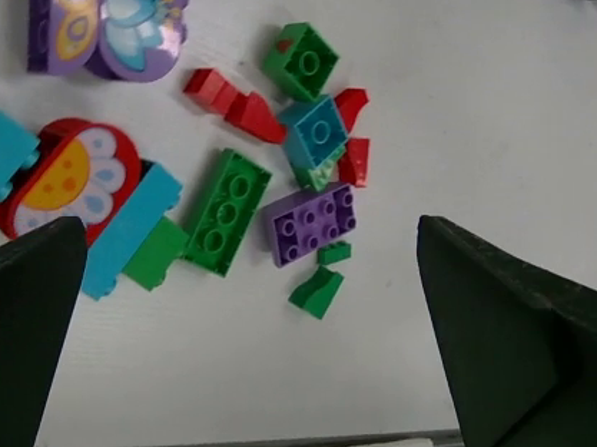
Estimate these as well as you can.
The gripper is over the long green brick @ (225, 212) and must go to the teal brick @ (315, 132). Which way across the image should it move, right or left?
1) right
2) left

1)

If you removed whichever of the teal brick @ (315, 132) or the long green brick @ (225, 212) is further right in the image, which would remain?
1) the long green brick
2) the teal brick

1)

